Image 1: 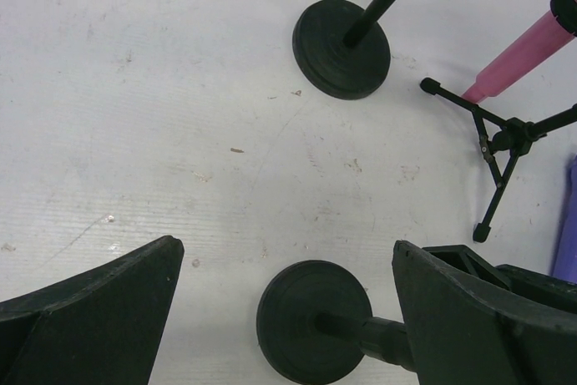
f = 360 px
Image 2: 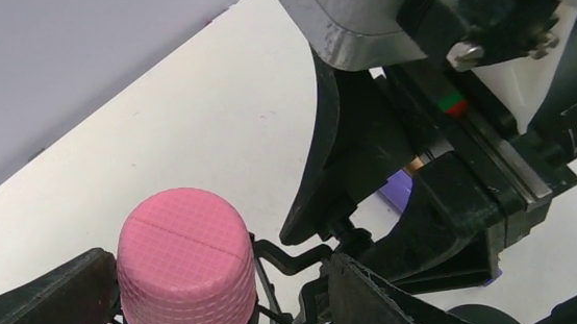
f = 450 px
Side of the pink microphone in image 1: right.
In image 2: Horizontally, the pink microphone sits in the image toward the left.
